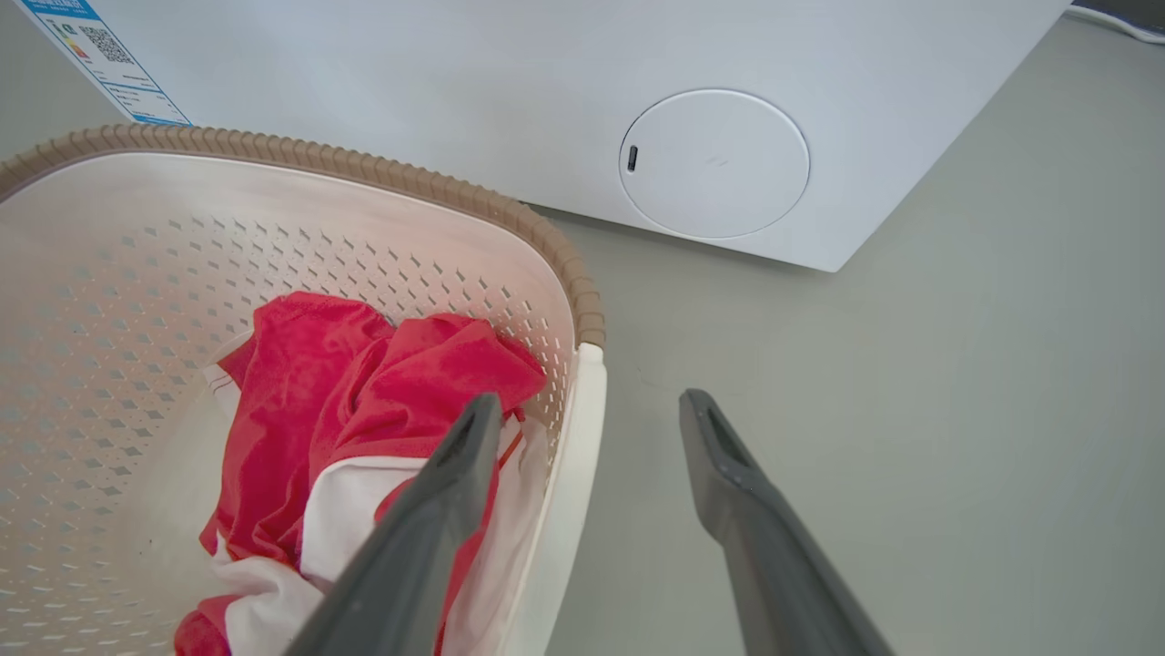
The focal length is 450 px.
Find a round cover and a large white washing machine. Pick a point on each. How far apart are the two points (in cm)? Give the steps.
Round cover: pixel (714, 164), depth: about 24.0 cm
Large white washing machine: pixel (546, 91), depth: about 22.7 cm
Gap across the image: about 9.5 cm
Depth gap = 24.0 - 22.7 = 1.3 cm
Straight-line distance = sqrt(gap across the image^2 + depth gap^2) = sqrt(9.5^2 + 1.3^2) = 9.6 cm
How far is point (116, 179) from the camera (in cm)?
19.5
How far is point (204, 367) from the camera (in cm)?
27.9
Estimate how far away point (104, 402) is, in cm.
23.3
